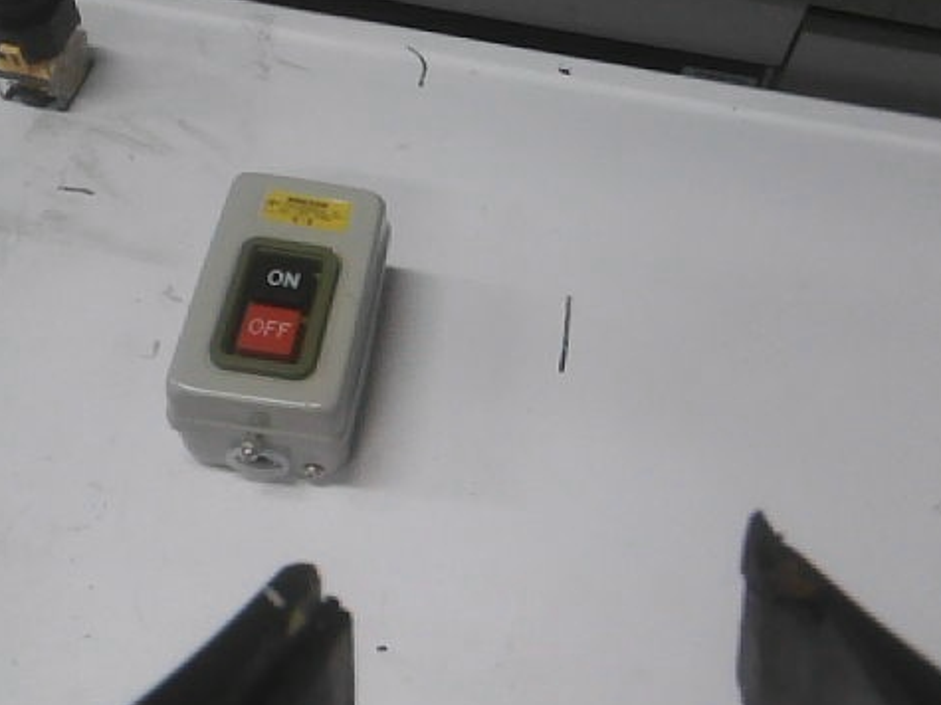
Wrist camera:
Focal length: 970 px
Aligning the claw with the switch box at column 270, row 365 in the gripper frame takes 8 centimeters left and 4 centimeters down.
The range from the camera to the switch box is 31 centimeters.
